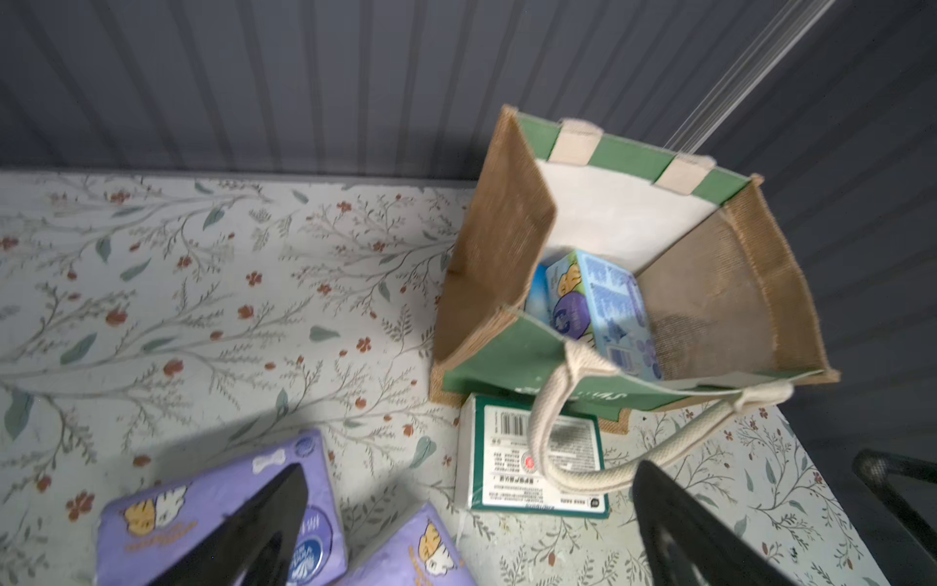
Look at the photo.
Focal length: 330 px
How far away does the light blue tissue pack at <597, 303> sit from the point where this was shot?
324 mm
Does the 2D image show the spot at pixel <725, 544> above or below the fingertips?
below
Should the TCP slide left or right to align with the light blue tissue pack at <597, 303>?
right
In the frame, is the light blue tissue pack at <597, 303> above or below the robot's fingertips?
above
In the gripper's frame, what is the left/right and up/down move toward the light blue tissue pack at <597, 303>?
right: 127 mm; down: 68 mm
